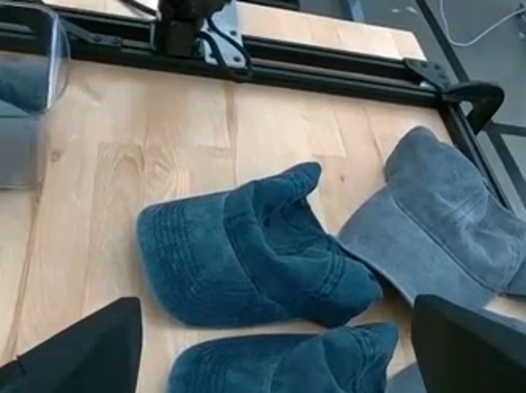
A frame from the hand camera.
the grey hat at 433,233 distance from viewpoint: 48 cm
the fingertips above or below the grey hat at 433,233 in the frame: below
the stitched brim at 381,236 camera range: 48 cm
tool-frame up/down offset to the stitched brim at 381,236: down 12 cm
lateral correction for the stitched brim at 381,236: right
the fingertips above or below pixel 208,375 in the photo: above
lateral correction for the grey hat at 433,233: right
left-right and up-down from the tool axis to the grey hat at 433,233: right 19 cm; down 12 cm
